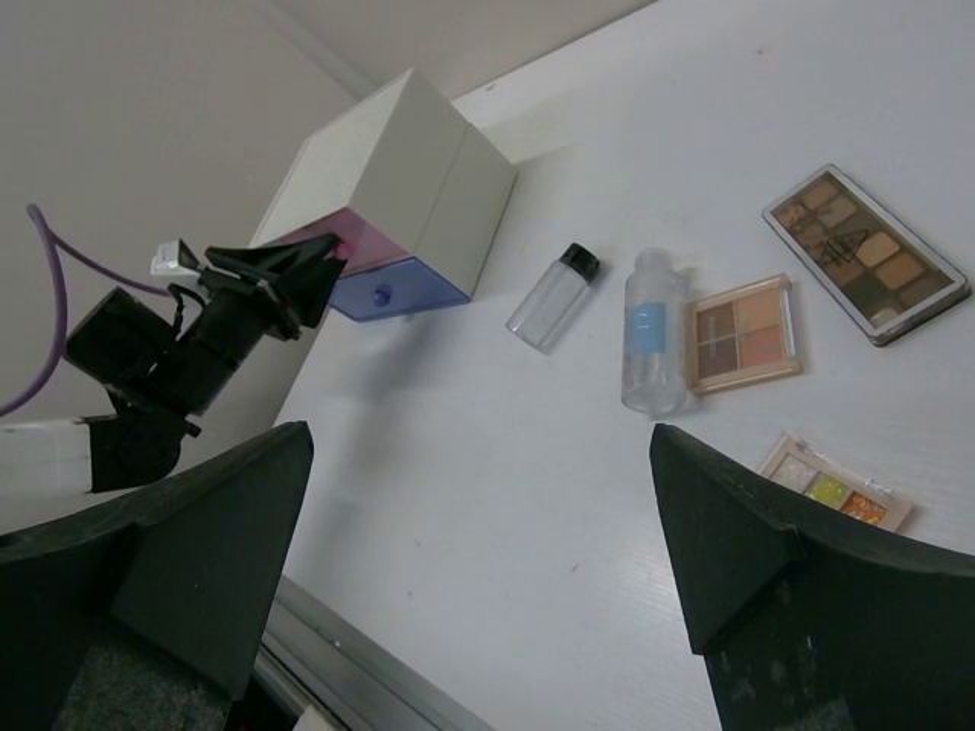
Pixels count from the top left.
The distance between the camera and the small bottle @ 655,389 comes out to 14.8 inches.
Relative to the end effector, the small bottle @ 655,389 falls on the right.
